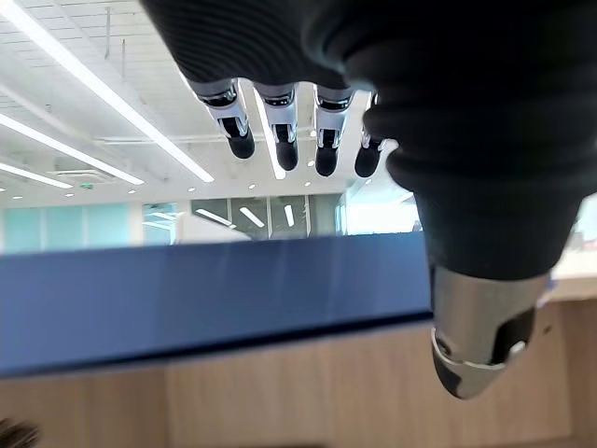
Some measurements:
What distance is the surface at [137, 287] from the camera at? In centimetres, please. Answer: about 10.2 centimetres
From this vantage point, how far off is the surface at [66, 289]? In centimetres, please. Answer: about 10.1 centimetres
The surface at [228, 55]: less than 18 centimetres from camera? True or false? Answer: true
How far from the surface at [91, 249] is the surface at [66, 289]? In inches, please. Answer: about 0.6 inches
